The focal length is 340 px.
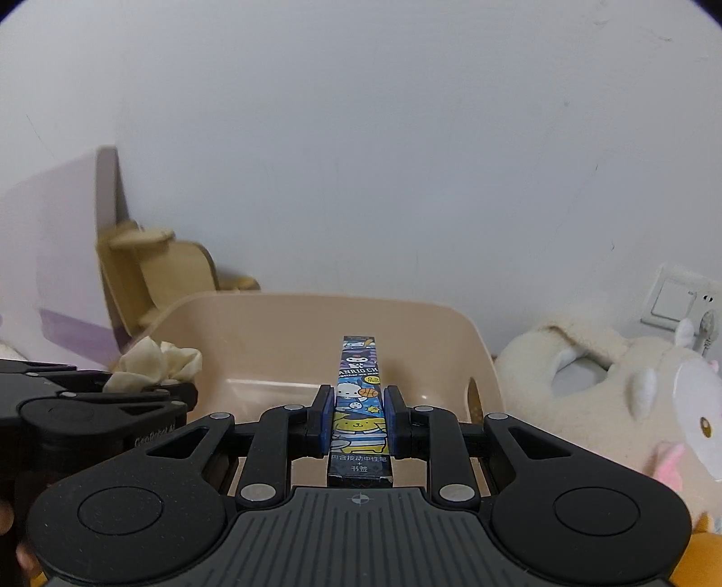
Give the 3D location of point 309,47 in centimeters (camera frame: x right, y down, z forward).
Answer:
(-5.6, -28.6, 27.3)

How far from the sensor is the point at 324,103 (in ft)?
1.015

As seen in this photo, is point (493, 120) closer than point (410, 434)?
No

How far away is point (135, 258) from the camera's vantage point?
44.0 cm

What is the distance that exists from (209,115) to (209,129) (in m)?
0.019

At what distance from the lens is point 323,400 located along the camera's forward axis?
0.373 ft

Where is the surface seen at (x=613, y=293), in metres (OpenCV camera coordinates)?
(0.326, -0.029, 0.349)

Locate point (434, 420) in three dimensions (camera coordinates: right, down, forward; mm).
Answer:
(20, 29, 91)

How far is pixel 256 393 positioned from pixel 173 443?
31.3 centimetres

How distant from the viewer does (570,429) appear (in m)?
0.210

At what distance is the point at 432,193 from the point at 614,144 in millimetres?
225

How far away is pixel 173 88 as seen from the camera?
1.036 feet

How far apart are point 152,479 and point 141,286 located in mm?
528

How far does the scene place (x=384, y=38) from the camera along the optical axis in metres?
0.256

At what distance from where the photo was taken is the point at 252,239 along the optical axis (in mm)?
425

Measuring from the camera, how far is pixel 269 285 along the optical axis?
0.462 m

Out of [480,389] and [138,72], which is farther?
[138,72]

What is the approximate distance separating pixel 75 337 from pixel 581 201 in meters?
0.861

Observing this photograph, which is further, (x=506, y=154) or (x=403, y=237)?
(x=403, y=237)

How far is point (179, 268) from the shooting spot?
0.407 meters

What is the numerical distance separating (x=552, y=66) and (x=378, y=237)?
284mm

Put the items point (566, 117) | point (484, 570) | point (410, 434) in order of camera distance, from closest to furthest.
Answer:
point (484, 570)
point (410, 434)
point (566, 117)

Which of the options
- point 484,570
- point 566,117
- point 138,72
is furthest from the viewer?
point 138,72
